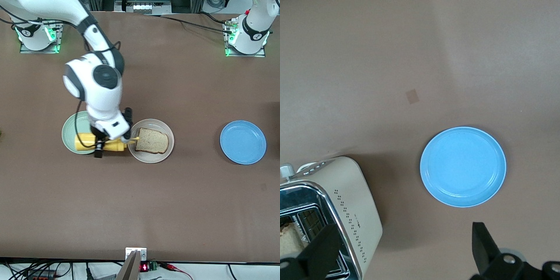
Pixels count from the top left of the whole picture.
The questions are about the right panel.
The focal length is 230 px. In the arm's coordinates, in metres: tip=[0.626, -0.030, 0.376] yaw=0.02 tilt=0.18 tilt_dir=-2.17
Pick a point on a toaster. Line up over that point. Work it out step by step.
Toaster: at (349, 198)
Where the gripper would land: (433, 130)
Error right in the image ≈ -0.168 m
Error up in the image ≈ -0.119 m
Image right, in the arm's axes = (cos(yaw), sin(yaw)) = (cos(0.02), sin(0.02)) = (1.000, 0.020)
Image up, in the arm's axes = (-sin(yaw), cos(yaw)) = (-0.020, 1.000)
Move = error right × image right + error up × image up = -0.168 × (1.000, 0.020) + (-0.119) × (-0.020, 1.000) = (-0.166, -0.122) m
New position = tip + move = (0.626, -0.030) + (-0.166, -0.122) = (0.460, -0.152) m
Distance to move = √((-0.166)² + (-0.122)²) = 0.206 m
Lined up to begin with (within 0.02 m)? 0.206 ≥ 0.02, so no
